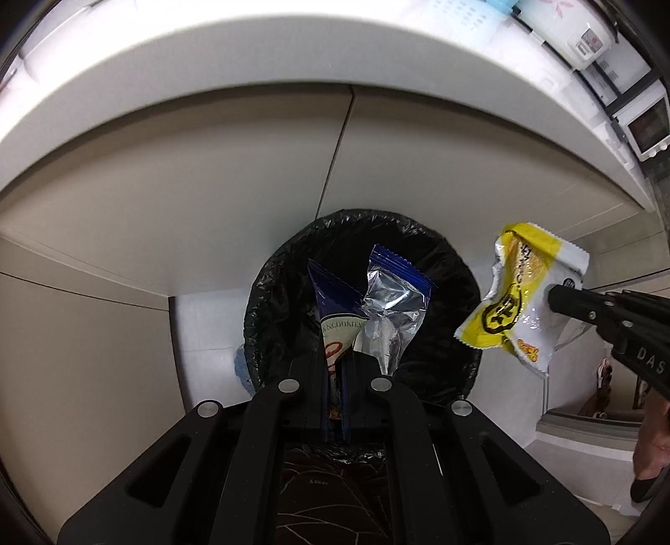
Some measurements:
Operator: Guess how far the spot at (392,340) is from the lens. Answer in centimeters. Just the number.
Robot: 11.4
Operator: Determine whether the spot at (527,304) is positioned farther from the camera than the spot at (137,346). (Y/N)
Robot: N
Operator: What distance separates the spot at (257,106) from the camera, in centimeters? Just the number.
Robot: 12.6
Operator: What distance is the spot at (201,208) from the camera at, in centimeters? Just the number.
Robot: 23.7
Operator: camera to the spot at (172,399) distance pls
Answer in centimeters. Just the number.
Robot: 59.1
